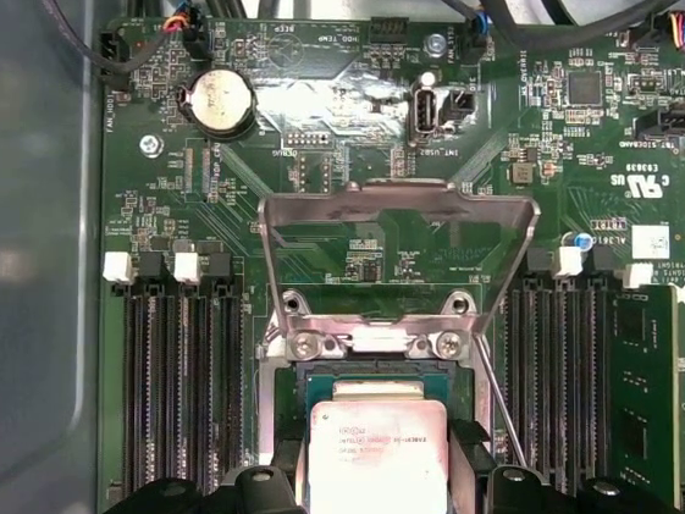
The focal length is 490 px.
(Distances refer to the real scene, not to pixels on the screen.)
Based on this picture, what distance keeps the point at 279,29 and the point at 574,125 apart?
0.11m

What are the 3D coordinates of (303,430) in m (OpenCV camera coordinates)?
(-0.012, 0.052, 0.145)

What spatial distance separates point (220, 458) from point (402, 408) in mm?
62

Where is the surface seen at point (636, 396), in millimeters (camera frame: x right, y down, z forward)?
(89, 42, 144)

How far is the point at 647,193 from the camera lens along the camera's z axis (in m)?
0.17

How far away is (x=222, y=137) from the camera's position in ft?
0.53

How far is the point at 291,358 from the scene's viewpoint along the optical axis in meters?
0.16

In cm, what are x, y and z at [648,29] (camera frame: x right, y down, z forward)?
(10.3, -7.7, 15.9)

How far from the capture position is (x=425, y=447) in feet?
0.49

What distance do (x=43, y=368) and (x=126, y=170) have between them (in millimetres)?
67

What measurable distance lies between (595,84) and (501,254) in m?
0.07

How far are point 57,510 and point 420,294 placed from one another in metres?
0.13

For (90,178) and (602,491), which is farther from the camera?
(90,178)

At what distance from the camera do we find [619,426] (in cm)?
15.2

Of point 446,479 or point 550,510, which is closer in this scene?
point 550,510

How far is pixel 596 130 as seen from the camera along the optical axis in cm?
16.5

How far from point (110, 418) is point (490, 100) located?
0.17 meters

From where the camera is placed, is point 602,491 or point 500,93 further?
point 500,93

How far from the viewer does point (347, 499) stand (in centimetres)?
15.0

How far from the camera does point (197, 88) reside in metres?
0.16

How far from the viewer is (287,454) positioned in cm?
12.6
